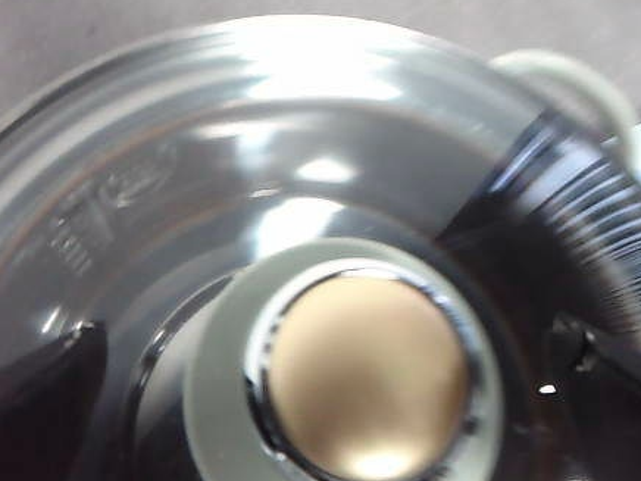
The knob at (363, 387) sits 1.2 centimetres from the gripper's fingertips.
